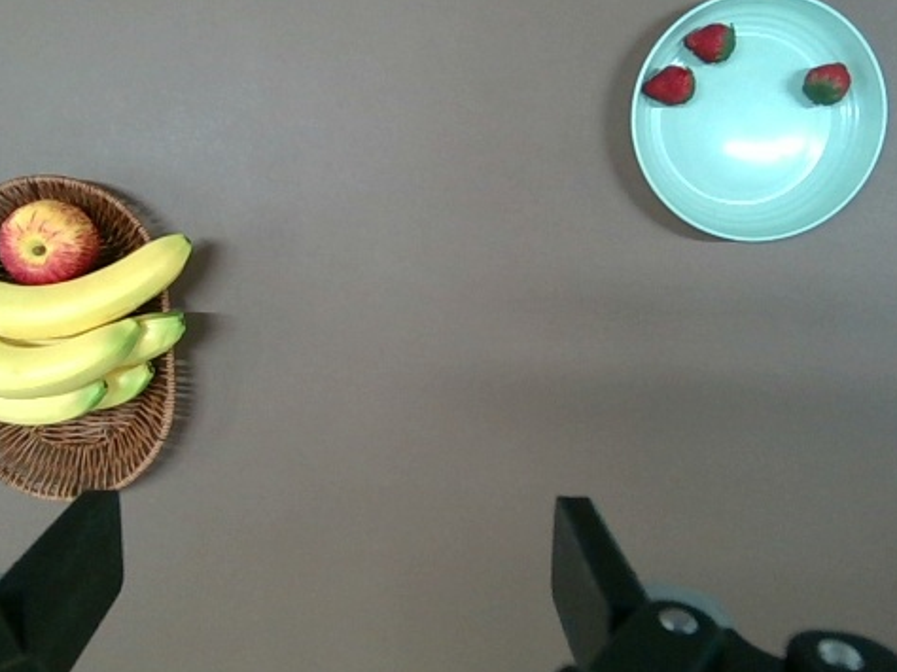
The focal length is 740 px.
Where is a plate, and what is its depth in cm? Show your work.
Location: (754, 165)
Endpoints: (668, 206), (851, 22)
Apparent span = √((851 - 668)² + (206 - 22)²) = 260 px
True span ≈ 19.8 cm
Distance from the camera = focal length · true span / apparent span = 740 · 19.8 / 260 = 56.4 cm
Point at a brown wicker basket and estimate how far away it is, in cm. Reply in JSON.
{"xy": [106, 449], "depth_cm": 64.0}
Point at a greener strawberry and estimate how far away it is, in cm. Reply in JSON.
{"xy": [826, 82], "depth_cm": 56.7}
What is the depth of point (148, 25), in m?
0.62
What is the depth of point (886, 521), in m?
0.62
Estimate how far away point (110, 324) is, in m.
0.56
